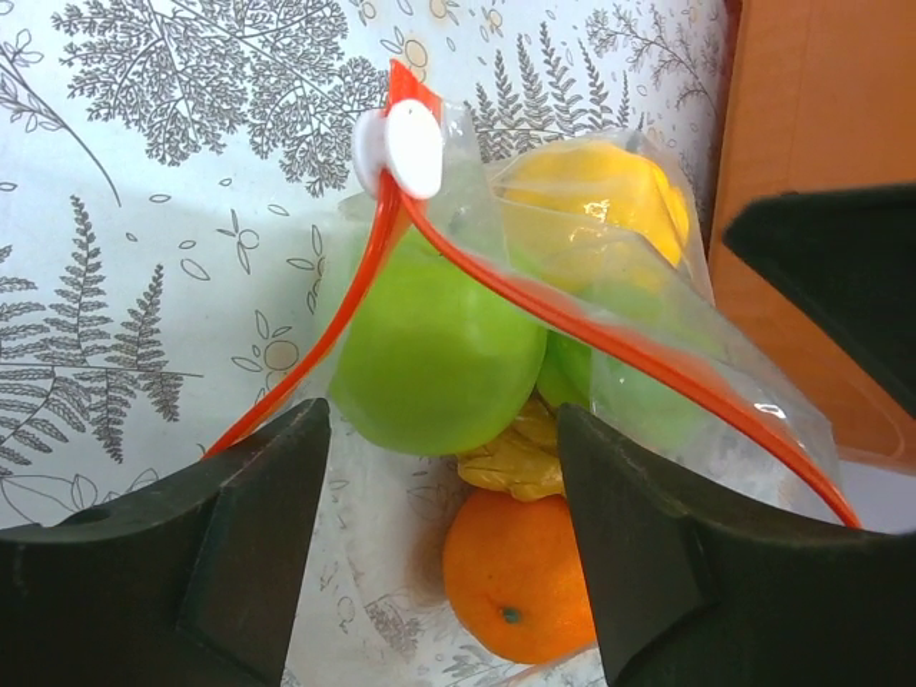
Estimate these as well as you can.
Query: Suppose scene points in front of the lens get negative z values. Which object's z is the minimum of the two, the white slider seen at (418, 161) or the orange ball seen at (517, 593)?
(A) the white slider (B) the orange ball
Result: B
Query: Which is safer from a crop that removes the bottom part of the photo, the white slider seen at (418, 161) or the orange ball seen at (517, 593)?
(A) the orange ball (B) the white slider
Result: B
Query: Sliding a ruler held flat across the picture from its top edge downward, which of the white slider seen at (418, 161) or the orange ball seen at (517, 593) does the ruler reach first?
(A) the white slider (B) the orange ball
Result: A
